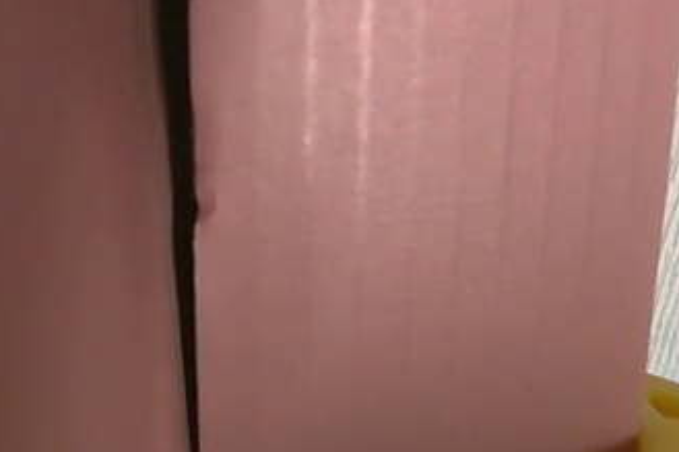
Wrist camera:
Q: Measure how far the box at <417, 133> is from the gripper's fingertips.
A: 1.8 inches
